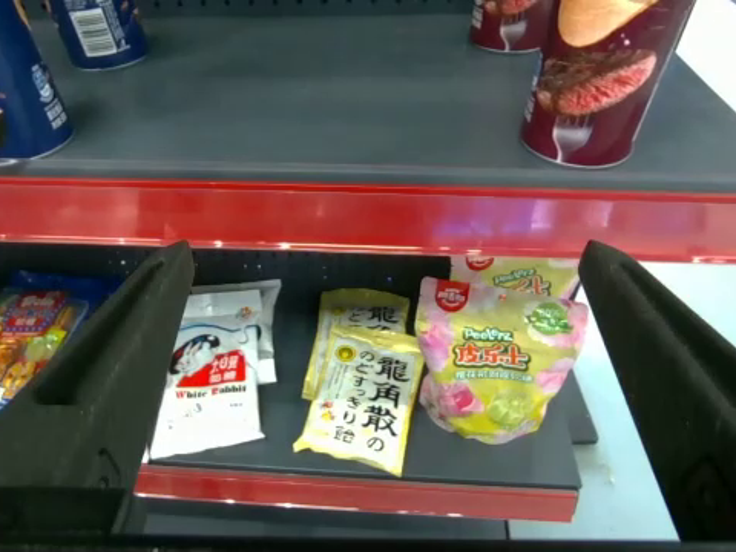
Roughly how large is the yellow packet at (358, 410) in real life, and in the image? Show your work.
Real span ≈ 17.3 cm
Endpoints: (347, 459), (378, 332)
Apparent span = √((378 - 347)² + (459 - 332)²) = 131 px
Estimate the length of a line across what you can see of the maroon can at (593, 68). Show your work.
Real span ≈ 5.8 cm
Endpoints: (543, 47), (652, 93)
Apparent span = √((652 - 543)² + (93 - 47)²) = 118 px
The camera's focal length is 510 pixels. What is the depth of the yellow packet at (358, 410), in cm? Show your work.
Distance from the camera = focal length × real span / apparent span = 510 × 17.3 / 131 = 67.4 cm
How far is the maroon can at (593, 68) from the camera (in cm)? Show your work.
Distance from the camera = focal length × real span / apparent span = 510 × 5.8 / 118 = 25.1 cm
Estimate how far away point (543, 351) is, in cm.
52.4
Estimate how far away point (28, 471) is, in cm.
6.7
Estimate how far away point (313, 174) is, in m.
0.283
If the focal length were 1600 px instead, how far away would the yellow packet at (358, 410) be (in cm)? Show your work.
Distance from the camera = focal length × real span / apparent span = 1600 × 17.3 / 131 = 211.3 cm
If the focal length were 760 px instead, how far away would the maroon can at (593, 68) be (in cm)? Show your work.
Distance from the camera = focal length × real span / apparent span = 760 × 5.8 / 118 = 37.4 cm
